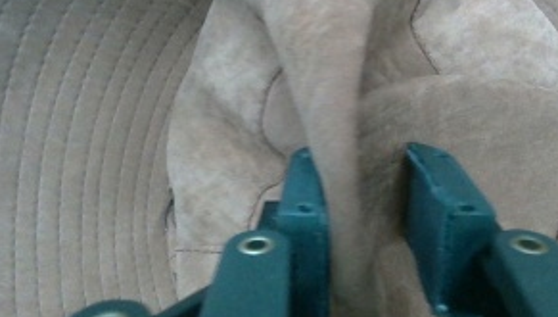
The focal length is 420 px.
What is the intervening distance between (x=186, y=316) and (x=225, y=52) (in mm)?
86

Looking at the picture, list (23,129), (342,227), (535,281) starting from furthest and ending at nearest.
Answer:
(23,129) → (342,227) → (535,281)

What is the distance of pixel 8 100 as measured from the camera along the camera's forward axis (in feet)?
0.580

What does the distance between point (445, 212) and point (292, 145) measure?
5.6 cm

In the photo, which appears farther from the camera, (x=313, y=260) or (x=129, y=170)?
(x=129, y=170)

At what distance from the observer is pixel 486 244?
0.238 ft

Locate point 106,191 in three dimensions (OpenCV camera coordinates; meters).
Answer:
(-0.078, 0.015, 0.200)

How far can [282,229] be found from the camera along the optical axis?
79 mm

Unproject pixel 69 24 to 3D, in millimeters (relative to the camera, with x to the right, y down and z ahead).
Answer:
(-83, -54, 176)

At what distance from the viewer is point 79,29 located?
17.9cm

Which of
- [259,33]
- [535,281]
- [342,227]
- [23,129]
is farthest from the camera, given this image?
[23,129]

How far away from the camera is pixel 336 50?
3.43 inches

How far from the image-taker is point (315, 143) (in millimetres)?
88

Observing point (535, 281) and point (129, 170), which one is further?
point (129, 170)

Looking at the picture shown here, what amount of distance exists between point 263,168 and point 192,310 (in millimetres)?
66

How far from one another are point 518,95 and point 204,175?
0.327 ft

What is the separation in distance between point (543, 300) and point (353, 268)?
1.55 inches

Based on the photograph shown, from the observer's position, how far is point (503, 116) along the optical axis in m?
0.107

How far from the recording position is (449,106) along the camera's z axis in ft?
0.354

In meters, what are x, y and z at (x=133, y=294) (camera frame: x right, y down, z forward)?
(-0.064, 0.061, 0.193)

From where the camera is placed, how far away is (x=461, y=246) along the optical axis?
0.074 m

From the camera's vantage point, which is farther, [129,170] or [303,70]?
[129,170]

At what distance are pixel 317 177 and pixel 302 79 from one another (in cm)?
2.2
